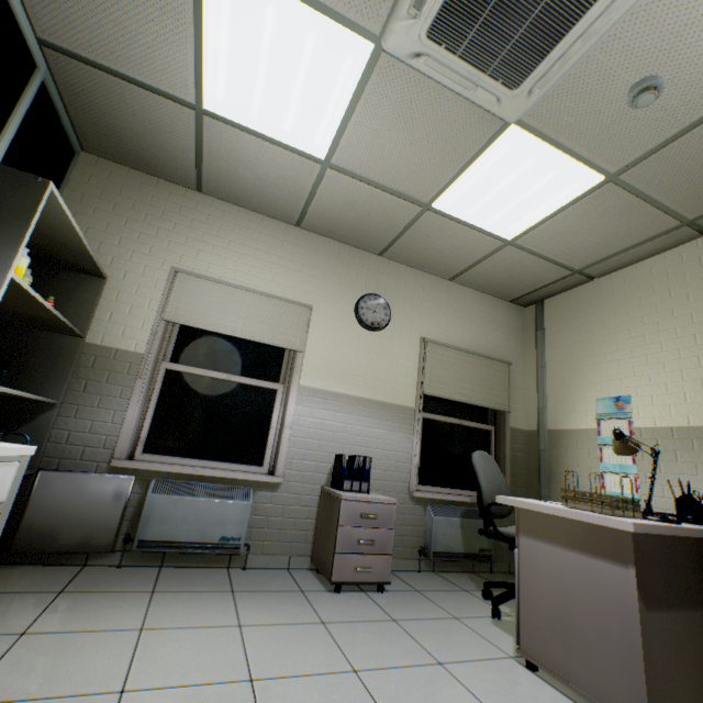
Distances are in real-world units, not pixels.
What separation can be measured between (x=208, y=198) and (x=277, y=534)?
3270mm

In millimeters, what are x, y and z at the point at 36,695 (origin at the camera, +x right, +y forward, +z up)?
(-1165, 1301, -1274)

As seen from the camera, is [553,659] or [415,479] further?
[415,479]

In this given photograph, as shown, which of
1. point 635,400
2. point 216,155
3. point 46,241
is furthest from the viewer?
point 635,400

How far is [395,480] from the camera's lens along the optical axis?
363 cm

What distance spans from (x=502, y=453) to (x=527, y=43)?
3.84 meters

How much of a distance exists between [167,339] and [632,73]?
379 cm

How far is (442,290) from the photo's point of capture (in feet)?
14.6

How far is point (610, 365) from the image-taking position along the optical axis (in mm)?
3680

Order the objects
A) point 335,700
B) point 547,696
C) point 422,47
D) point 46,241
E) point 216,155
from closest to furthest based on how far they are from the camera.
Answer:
point 335,700, point 547,696, point 422,47, point 46,241, point 216,155

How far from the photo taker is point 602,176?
8.94 feet

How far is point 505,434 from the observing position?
14.1ft

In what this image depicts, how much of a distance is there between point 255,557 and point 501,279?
3.95 meters

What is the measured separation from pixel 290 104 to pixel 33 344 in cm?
253

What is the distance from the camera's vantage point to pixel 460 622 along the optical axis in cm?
243

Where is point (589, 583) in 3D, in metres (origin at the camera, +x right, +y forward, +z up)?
(1.18, 1.74, -1.15)

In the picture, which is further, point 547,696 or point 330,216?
point 330,216

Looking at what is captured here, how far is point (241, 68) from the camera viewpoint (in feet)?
7.48

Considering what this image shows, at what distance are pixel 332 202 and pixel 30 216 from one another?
2298 mm

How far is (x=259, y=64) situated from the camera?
2.24m

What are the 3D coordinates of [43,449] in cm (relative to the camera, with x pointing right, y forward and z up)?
(-215, 245, -69)

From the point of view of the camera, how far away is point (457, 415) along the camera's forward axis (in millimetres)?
4320

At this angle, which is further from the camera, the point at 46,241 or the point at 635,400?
the point at 635,400
